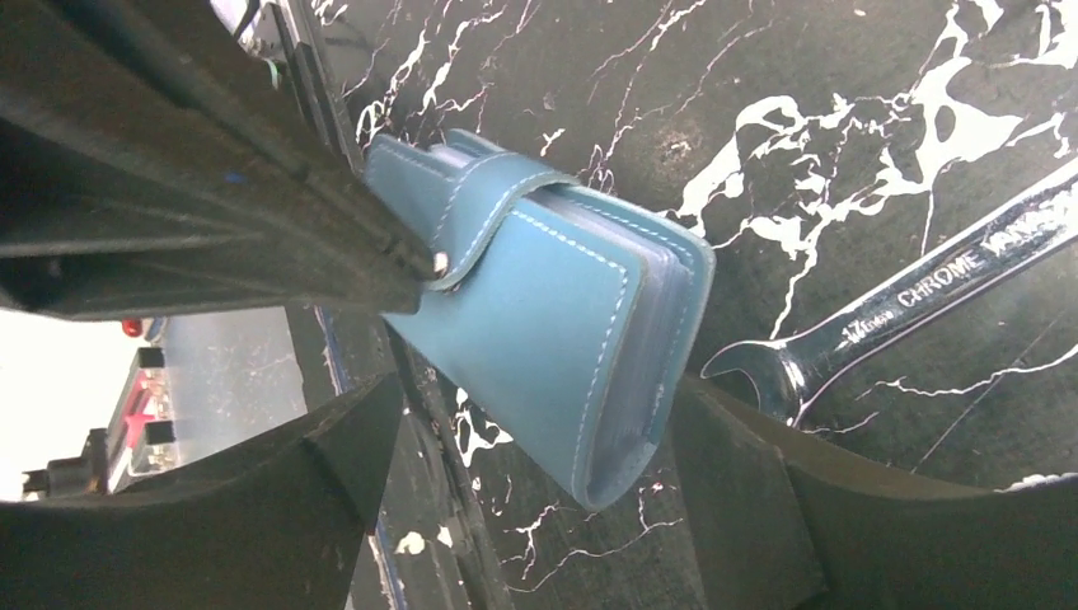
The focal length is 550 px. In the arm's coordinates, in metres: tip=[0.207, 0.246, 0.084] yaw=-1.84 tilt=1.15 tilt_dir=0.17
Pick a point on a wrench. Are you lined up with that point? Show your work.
Wrench: at (795, 365)
Going straight down, the gripper lands at: (532, 381)
Gap right in the picture ≈ 0.045 m
Gap up in the picture ≈ 0.003 m
Picture right, in the arm's axes = (cos(yaw), sin(yaw)) = (cos(-1.84), sin(-1.84)) = (-0.266, -0.964)
Picture up, in the arm's axes = (-sin(yaw), cos(yaw)) = (0.964, -0.266)
Move = gap right * picture right + gap up * picture up = 0.045 * (-0.266, -0.964) + 0.003 * (0.964, -0.266) = (-0.009, -0.044) m
Goal = tip + move = (0.207, 0.246) + (-0.009, -0.044) = (0.198, 0.202) m
Length of the move = sqrt((-0.009)^2 + (-0.044)^2) = 0.045 m
Lined up (within 0.02 m)? 0.045 >= 0.02, so no
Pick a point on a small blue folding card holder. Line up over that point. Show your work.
Small blue folding card holder: at (556, 323)
Going straight down, the gripper lands at: (532, 381)
Gap right in the picture ≈ 0.028 m
Gap up in the picture ≈ 0.013 m
Picture right, in the arm's axes = (cos(yaw), sin(yaw)) = (cos(-1.84), sin(-1.84)) = (-0.266, -0.964)
Picture up, in the arm's axes = (-sin(yaw), cos(yaw)) = (0.964, -0.266)
Move = gap right * picture right + gap up * picture up = 0.028 * (-0.266, -0.964) + 0.013 * (0.964, -0.266) = (0.005, -0.030) m
Goal = tip + move = (0.207, 0.246) + (0.005, -0.030) = (0.212, 0.216) m
Length of the move = sqrt(0.005^2 + (-0.030)^2) = 0.030 m
Lined up already (within 0.02 m)? 0.030 >= 0.02, so no
